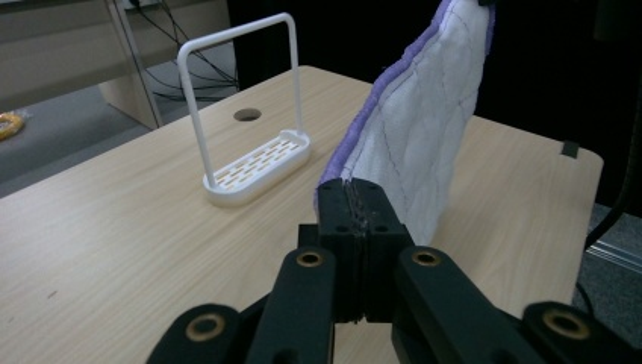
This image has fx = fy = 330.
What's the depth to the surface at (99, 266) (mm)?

It's roughly 335 millimetres from the lens.

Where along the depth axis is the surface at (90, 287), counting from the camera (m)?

It's roughly 0.316 metres from the lens.

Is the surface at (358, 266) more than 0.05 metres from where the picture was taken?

Yes

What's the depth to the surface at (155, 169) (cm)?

The camera is 46.4 centimetres from the surface at (155, 169).

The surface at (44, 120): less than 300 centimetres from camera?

Yes

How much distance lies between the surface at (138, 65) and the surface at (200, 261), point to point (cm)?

That's roughly 147.3 centimetres.

